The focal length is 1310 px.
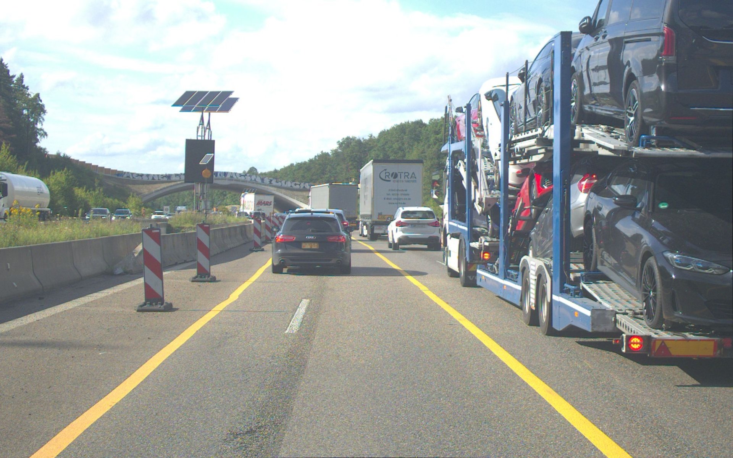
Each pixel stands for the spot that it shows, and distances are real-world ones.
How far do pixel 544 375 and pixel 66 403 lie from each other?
4.37 m

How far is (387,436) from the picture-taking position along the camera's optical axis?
8.85m

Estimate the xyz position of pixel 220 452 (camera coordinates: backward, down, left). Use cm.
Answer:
(-819, 142, 90)

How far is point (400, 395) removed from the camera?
1078 cm

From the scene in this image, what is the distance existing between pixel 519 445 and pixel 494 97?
1735cm

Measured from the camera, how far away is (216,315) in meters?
18.4

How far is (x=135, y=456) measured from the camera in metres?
7.96

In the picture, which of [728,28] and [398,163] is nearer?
[728,28]

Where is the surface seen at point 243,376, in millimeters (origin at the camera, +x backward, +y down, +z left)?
(-11899, 1374, 1099)

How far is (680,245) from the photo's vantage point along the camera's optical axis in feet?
37.0

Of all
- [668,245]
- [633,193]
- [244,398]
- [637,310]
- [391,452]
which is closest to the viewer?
[391,452]

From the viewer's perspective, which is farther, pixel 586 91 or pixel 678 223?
pixel 586 91

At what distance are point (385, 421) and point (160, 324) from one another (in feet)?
26.2

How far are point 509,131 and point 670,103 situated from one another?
481 inches

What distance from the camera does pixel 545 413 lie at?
9.79m

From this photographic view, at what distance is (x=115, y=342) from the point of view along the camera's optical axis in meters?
14.7

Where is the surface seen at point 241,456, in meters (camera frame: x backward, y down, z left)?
(-8.09, 1.42, 0.76)

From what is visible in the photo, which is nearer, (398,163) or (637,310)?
(637,310)

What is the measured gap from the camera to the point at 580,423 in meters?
9.39

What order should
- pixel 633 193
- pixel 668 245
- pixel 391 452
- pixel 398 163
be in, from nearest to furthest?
1. pixel 391 452
2. pixel 668 245
3. pixel 633 193
4. pixel 398 163

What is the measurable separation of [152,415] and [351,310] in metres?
10.1

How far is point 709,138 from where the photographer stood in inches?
509

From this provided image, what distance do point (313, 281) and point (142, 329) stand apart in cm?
1104
